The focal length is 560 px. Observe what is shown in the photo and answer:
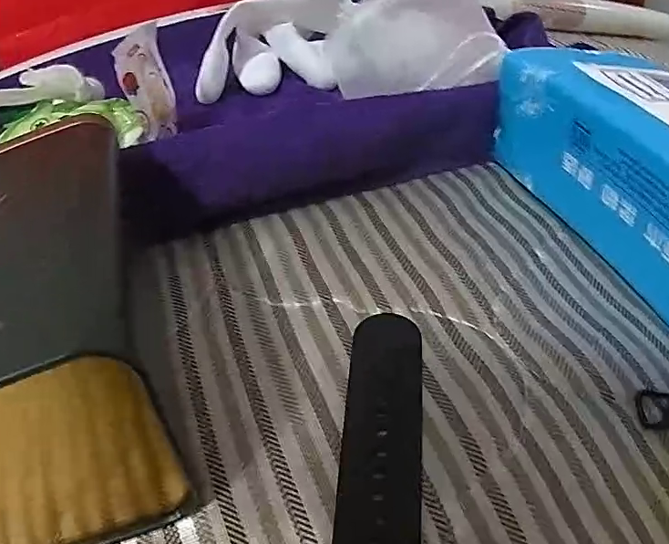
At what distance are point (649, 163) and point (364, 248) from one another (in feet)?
0.34

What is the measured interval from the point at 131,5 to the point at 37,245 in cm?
37.9

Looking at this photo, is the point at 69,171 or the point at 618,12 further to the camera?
the point at 618,12

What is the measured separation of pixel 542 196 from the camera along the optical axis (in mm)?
223

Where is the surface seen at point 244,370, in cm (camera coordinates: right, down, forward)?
(-2.7, 2.8, 16.3)

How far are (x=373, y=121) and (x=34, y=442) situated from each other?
0.541ft

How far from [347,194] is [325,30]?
14.3cm

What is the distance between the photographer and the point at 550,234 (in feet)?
0.69

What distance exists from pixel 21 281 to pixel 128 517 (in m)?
0.06

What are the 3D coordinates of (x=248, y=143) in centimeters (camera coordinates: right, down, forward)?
(-3.1, -4.8, 20.1)

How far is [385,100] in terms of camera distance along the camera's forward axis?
0.21 m

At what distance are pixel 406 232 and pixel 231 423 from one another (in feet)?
0.33

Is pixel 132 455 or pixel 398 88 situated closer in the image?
pixel 132 455

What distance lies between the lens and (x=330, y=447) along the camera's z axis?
13.9 centimetres

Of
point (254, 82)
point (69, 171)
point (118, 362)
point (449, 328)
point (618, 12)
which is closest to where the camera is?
point (118, 362)

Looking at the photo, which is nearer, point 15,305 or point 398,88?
point 15,305

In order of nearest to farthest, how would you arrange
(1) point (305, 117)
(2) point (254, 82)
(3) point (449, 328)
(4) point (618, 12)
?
(3) point (449, 328) < (1) point (305, 117) < (2) point (254, 82) < (4) point (618, 12)

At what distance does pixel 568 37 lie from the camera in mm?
458

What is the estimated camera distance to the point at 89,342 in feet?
0.29

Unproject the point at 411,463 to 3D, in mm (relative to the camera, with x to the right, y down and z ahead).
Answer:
(18, 45, 127)

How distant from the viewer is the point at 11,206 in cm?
12.6

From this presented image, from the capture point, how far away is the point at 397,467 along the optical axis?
126mm

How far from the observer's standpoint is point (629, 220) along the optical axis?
0.17 meters
